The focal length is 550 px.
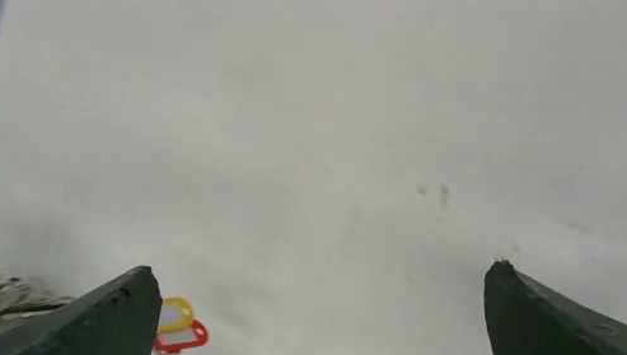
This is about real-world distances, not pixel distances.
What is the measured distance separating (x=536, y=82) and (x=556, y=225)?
9.2 centimetres

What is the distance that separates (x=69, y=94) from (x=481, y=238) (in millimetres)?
464

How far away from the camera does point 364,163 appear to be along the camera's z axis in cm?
40.1

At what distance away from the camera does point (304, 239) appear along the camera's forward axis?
418 mm

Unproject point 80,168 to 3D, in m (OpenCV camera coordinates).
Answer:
(-0.239, -0.009, 0.571)

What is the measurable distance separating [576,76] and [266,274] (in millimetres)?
260

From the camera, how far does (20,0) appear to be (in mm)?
679

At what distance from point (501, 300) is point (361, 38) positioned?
0.319 meters

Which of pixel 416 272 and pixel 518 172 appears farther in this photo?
pixel 416 272

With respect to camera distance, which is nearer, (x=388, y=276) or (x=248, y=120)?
(x=388, y=276)

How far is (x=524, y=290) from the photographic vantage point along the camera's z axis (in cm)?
11.7

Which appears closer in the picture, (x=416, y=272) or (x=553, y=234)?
(x=553, y=234)

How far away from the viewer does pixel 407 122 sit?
1.277 feet

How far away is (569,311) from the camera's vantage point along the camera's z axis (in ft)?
0.336

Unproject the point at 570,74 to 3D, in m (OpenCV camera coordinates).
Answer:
(0.159, -0.063, 0.339)

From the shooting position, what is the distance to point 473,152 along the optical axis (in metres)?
0.362

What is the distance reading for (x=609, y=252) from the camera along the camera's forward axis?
31.1cm

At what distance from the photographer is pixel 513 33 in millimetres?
361

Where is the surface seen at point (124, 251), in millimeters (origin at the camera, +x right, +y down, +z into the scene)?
(-179, 70, 518)

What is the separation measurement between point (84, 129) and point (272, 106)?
9.40 inches

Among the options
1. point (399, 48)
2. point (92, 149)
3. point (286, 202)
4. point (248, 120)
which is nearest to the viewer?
point (399, 48)

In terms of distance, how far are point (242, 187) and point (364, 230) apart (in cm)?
11.8

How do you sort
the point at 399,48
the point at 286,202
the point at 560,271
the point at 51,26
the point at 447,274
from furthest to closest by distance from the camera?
the point at 51,26 → the point at 286,202 → the point at 399,48 → the point at 447,274 → the point at 560,271
